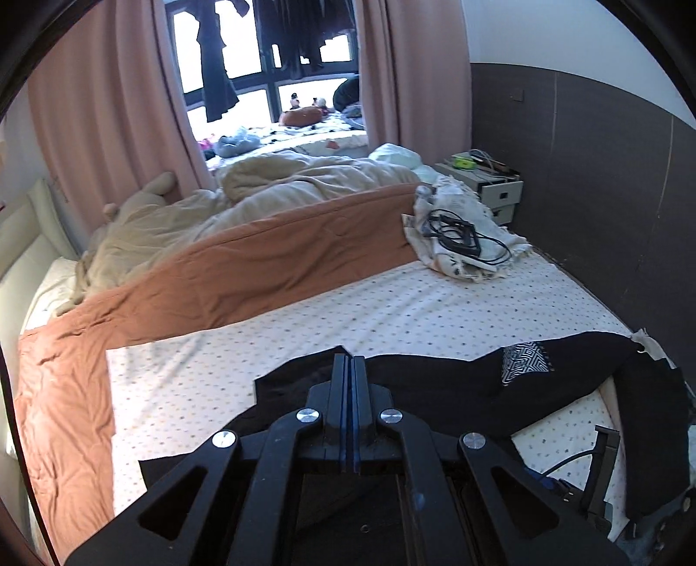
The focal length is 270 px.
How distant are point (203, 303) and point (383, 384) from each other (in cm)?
43.9

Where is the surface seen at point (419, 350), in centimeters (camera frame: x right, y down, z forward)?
(13.4, 10.2, 47.6)

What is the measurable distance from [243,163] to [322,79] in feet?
4.834

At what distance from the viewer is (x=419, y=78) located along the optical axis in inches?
41.20

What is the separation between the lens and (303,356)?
478 mm

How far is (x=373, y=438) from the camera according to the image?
0.249 ft

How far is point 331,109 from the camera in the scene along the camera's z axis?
5.629 ft

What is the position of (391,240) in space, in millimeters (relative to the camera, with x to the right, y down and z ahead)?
(125, -154, 732)

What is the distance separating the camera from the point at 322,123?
5.113 ft

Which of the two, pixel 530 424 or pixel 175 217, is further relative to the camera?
pixel 175 217

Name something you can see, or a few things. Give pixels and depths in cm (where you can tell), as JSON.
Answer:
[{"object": "patterned cloth", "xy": [470, 205], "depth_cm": 69.9}, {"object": "rust-orange blanket", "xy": [261, 261], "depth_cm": 61.1}, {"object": "rumpled beige duvet", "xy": [270, 183]}, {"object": "bedside cabinet", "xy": [492, 183], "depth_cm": 115.0}, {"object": "bed", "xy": [392, 305], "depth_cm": 57.0}, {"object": "window", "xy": [261, 57]}]

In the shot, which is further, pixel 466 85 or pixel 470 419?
pixel 466 85

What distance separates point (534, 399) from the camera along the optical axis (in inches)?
13.57

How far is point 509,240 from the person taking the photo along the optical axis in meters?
0.658

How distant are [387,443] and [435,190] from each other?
793mm

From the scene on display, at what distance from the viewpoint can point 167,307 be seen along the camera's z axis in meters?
0.534

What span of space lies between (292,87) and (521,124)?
64.82 inches

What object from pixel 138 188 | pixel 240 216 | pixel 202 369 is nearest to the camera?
pixel 202 369
